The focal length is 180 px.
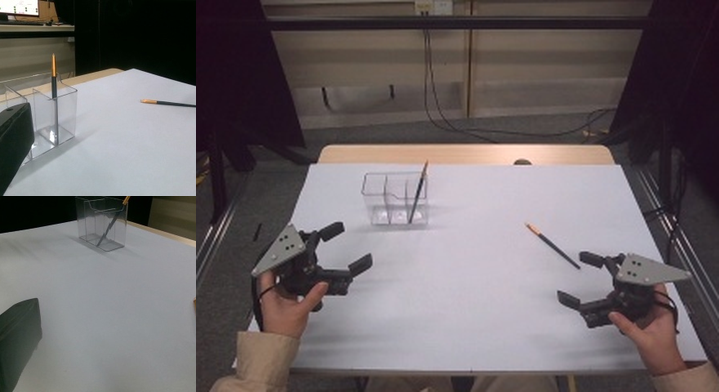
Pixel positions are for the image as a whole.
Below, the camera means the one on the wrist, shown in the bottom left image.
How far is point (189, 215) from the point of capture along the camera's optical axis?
1346mm

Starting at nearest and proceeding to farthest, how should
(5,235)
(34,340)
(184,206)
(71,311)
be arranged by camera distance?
(34,340) → (71,311) → (5,235) → (184,206)

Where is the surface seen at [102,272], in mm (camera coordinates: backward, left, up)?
(-330, -9, 40)

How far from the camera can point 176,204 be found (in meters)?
1.384

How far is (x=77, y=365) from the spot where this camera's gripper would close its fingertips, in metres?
0.100

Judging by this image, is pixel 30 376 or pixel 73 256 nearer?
pixel 30 376

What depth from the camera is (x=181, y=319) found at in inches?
8.79

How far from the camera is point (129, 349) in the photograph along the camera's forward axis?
19.1 cm

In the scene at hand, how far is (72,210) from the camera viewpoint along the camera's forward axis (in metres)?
0.909

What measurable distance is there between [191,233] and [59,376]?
1.569 metres

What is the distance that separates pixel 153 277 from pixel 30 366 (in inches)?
9.14

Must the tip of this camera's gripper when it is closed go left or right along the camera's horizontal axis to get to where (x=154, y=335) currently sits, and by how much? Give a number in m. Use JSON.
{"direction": "right", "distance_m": 0.052}

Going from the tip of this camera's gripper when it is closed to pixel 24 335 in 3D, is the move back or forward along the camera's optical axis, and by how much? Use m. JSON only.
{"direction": "back", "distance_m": 0.044}

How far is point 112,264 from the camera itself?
353 millimetres

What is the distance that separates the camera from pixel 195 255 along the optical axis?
38.1cm

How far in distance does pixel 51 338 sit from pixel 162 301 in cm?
16.0

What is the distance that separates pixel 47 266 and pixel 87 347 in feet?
0.694

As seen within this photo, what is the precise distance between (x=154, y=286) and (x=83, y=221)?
251 mm

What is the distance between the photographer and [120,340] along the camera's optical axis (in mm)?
202

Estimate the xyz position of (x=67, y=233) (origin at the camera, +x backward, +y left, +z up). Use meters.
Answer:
(-0.519, 0.088, 0.177)

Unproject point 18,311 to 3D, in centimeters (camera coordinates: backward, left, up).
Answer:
(-6.9, 3.0, -0.7)

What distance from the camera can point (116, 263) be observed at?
357 millimetres

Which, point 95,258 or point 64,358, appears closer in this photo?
point 64,358

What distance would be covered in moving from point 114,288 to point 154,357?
0.428 ft

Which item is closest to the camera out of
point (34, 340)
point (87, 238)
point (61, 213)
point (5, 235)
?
point (34, 340)

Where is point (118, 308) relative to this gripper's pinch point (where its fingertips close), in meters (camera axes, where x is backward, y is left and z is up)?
(-0.134, -0.015, -0.013)

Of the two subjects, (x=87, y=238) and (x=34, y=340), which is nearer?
(x=34, y=340)
